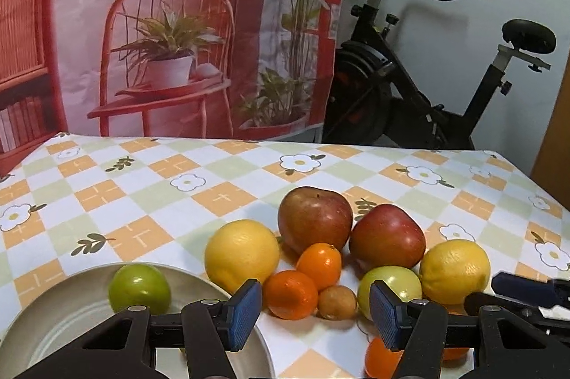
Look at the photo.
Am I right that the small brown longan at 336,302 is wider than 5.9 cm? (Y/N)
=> N
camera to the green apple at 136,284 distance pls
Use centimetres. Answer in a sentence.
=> Measured from the camera, the green apple at 136,284 is 18.8 cm away.
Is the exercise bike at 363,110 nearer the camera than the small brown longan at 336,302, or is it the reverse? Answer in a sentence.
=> Of the exercise bike at 363,110 and the small brown longan at 336,302, the lower depth value goes to the small brown longan.
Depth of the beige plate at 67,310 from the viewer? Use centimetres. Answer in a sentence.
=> The z-distance from the camera to the beige plate at 67,310 is 19.0 cm.
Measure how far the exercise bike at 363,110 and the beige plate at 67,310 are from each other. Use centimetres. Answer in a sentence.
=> The distance separating the exercise bike at 363,110 and the beige plate at 67,310 is roughly 135.2 cm.
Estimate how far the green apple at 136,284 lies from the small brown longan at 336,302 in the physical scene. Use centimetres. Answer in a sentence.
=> The small brown longan at 336,302 and the green apple at 136,284 are 13.8 cm apart.
